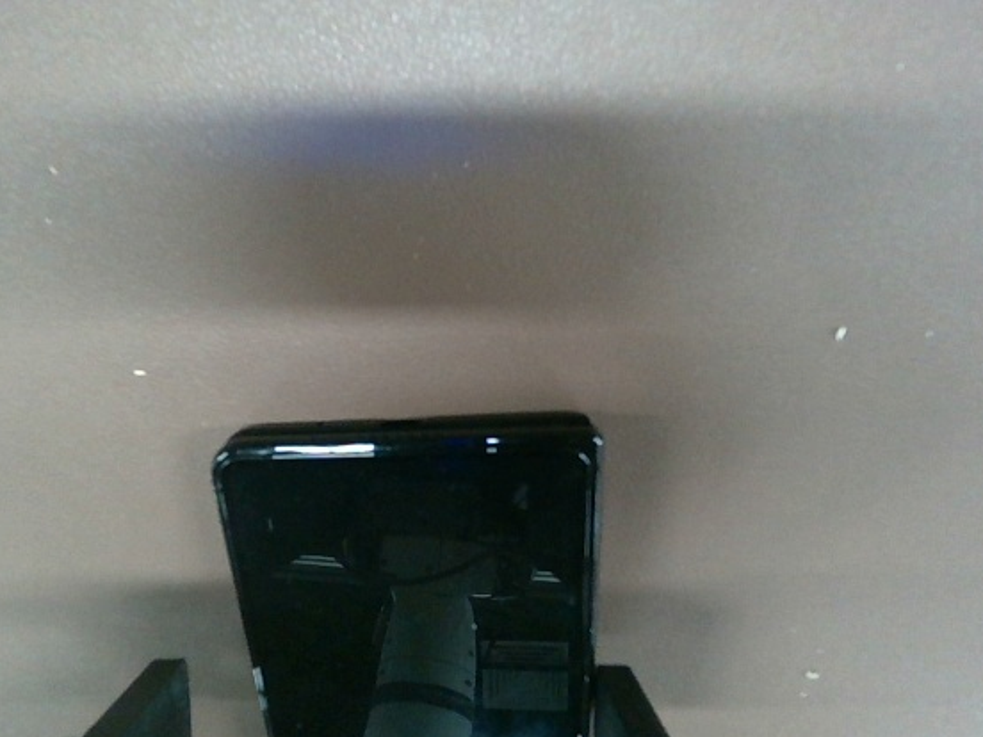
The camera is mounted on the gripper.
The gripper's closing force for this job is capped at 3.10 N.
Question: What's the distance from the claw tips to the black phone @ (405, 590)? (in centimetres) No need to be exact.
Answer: I estimate 4 cm.

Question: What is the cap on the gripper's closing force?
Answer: 3.10 N

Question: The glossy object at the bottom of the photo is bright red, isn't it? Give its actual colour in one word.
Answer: Black

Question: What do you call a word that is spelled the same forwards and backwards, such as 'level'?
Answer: It is called a palindrome.

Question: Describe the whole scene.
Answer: A flat, shiny object that looks like a phone lies on a plain greyish-brown surface, with reflections across its face. A few tiny pale specks are scattered around it, and the tips of the gripper show at the bottom edge.

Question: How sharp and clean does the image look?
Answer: Slightly soft and grainy

